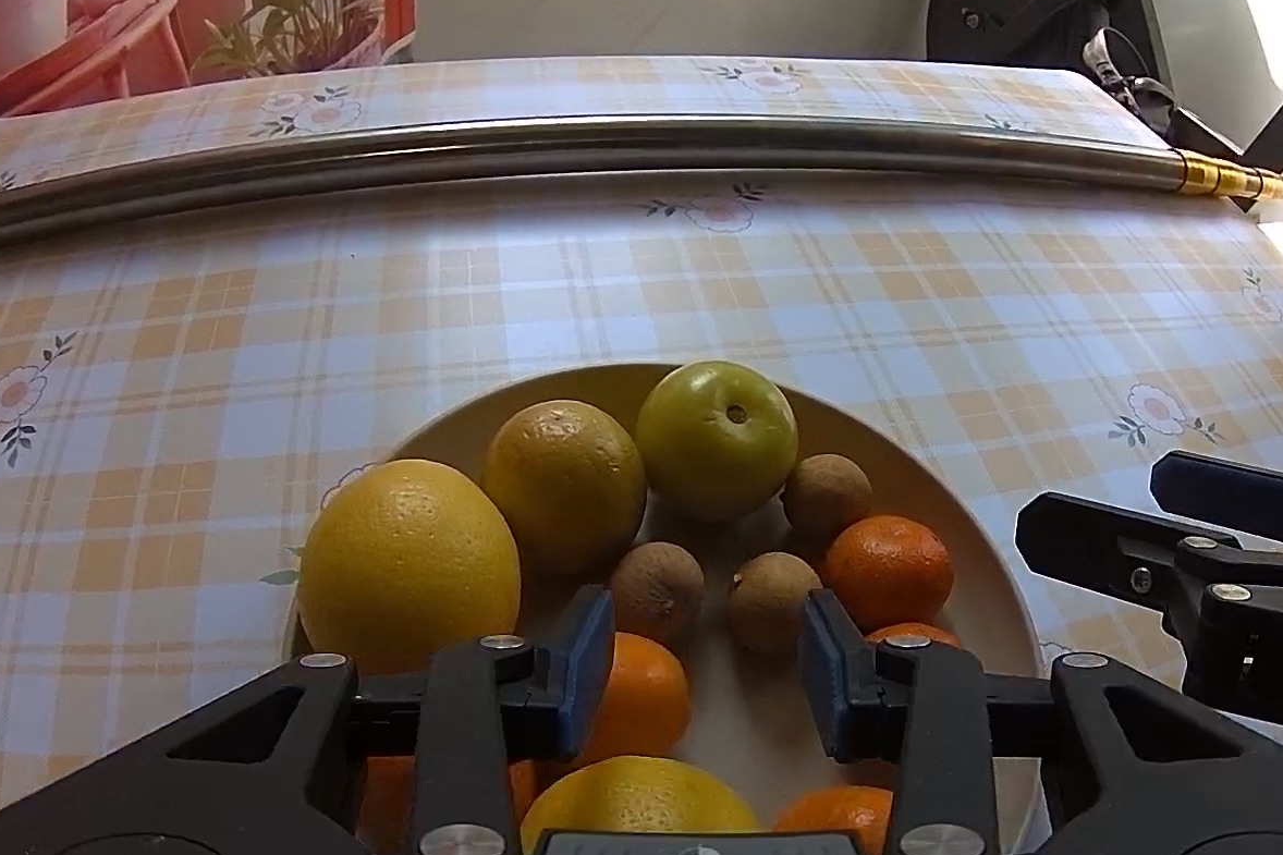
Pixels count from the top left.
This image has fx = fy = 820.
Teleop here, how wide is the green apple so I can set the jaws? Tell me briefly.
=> roughly 4.5 cm
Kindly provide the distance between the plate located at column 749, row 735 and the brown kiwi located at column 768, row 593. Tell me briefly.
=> 3.9 cm or so.
